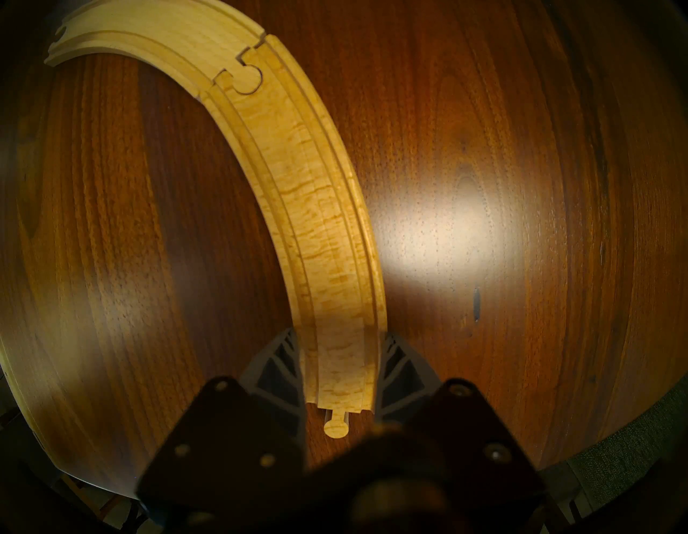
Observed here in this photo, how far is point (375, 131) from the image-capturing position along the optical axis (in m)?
0.107

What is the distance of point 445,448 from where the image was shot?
0.051 m

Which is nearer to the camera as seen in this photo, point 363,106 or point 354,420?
point 363,106

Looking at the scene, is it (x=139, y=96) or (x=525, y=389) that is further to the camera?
(x=525, y=389)

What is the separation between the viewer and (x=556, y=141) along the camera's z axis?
10.4 cm

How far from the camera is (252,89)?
95 millimetres

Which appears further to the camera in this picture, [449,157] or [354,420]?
[354,420]

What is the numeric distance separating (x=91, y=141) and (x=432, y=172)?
0.564 feet

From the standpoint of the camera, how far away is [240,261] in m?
0.118

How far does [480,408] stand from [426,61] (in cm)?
13.1

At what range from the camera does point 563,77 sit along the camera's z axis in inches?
3.86

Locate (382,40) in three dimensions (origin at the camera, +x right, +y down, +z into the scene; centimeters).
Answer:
(1.8, -9.7, 10.0)

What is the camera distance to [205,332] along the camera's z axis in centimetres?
12.5

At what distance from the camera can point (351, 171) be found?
0.102 metres

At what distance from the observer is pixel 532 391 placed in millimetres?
126

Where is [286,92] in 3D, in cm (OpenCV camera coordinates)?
(-2.0, -6.7, 9.5)

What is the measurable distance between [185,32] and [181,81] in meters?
0.024

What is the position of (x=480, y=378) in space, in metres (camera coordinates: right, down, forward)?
(0.072, 0.058, 0.125)

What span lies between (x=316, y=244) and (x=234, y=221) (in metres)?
0.041

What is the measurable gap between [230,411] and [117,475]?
214mm

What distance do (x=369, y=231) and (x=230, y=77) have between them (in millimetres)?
85
